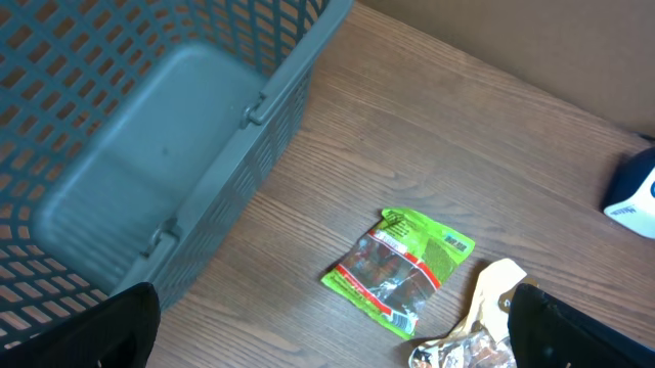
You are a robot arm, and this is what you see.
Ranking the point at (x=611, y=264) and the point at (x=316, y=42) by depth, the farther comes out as the point at (x=611, y=264).
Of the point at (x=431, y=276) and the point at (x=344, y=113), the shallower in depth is the point at (x=431, y=276).
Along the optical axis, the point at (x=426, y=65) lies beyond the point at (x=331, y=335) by 10.3 centimetres.
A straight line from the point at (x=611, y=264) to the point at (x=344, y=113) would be 46.7 centimetres long.
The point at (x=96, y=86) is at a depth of 42.5 centimetres.
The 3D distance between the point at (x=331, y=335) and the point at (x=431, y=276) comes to 15.9 centimetres.
